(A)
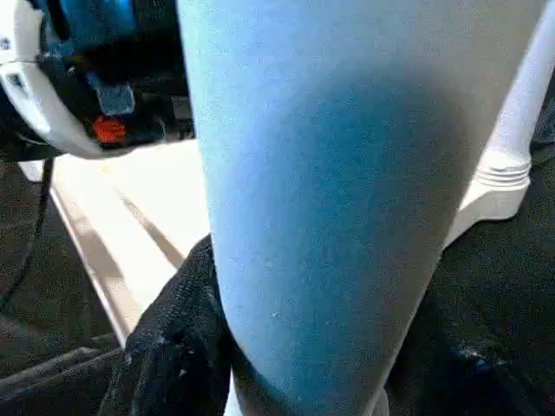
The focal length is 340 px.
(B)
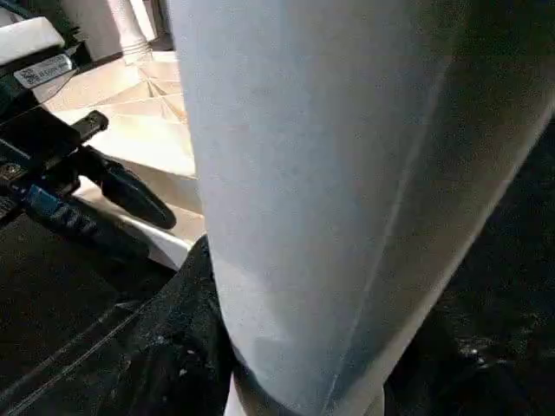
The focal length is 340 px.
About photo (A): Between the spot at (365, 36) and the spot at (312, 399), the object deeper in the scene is the spot at (312, 399).
